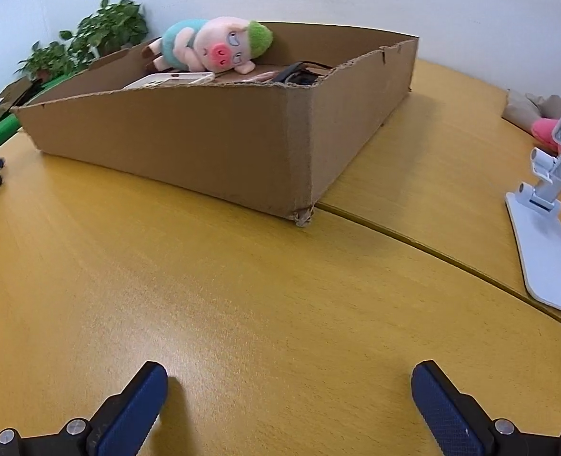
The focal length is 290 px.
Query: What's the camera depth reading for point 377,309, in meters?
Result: ~0.129 m.
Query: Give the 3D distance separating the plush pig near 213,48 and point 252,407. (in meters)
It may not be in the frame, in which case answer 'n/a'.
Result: ~0.469 m.
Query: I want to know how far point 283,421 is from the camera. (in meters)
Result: ~0.094 m.
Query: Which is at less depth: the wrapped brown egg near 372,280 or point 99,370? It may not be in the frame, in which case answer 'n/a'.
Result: n/a
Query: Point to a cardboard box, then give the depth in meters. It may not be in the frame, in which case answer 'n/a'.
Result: 218,141, 0.153 m
